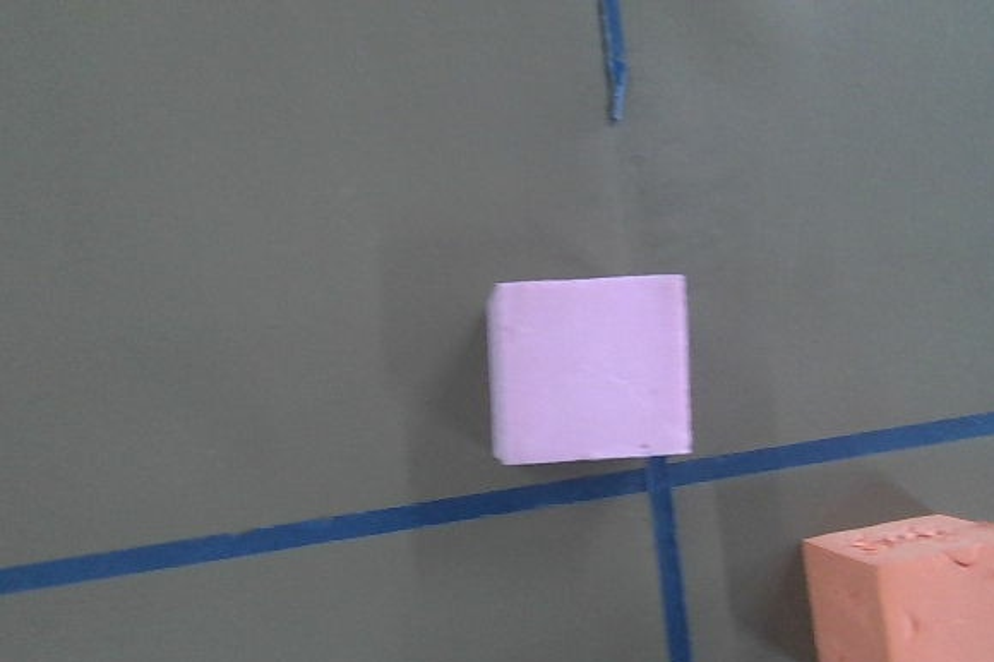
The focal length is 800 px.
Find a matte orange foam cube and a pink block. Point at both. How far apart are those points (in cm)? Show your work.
Matte orange foam cube: at (928, 604), depth ≈ 27.9 cm
Pink block: at (588, 352), depth ≈ 26.2 cm
Gap in the image plane ≈ 14.8 cm
Depth gap = 27.9 - 26.2 = 1.7 cm
Distance = sqrt(gap in the image plane^2 + depth gap^2) = sqrt(14.8^2 + 1.7^2) = 14.9 cm
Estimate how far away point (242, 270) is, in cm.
30.2
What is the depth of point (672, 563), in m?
0.328
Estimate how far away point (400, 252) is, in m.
0.311
